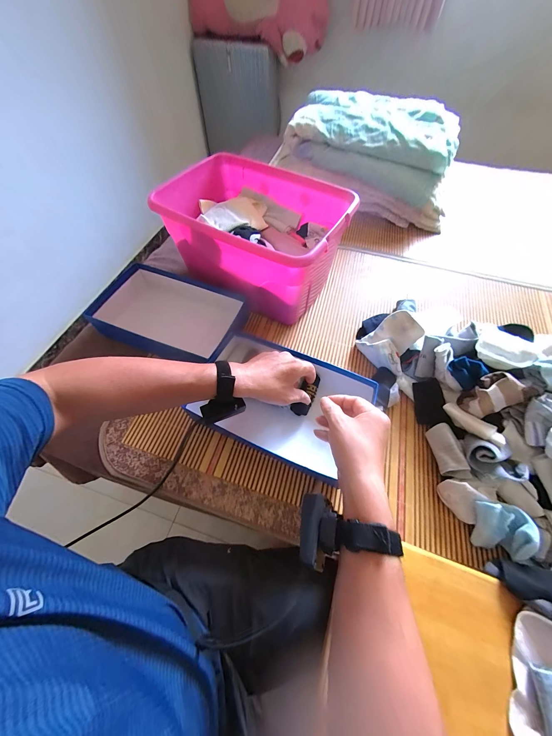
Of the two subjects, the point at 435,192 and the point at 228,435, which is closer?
the point at 228,435

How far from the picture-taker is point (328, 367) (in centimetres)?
48.6

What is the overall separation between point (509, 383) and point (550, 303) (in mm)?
475

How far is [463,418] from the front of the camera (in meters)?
0.448

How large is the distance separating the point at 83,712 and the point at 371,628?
205 mm

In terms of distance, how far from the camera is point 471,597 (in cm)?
34.2

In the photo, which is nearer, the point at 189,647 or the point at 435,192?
the point at 189,647

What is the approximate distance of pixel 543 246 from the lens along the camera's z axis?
3.198ft

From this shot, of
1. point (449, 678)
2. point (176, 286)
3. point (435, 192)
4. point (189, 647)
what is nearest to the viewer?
point (189, 647)

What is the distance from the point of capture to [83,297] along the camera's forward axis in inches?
42.17

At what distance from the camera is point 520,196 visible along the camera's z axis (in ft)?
3.496

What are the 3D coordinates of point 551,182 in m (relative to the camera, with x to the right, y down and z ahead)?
(1.180, -0.795, 1.091)

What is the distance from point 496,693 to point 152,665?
0.395 meters

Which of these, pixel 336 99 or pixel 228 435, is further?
pixel 336 99

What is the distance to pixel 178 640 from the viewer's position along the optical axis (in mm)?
262

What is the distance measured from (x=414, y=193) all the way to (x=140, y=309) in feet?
2.852

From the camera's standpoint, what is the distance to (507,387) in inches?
16.08

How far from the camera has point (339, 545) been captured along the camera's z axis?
0.871ft

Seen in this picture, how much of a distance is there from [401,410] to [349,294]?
333 mm

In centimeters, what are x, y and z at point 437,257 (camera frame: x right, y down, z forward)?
(53.8, -36.7, 85.1)

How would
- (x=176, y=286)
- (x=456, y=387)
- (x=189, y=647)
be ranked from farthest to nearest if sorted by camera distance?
1. (x=176, y=286)
2. (x=456, y=387)
3. (x=189, y=647)

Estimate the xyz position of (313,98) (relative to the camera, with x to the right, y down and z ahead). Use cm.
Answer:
(13.3, -95.3, 90.2)

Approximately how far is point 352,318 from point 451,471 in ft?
1.254
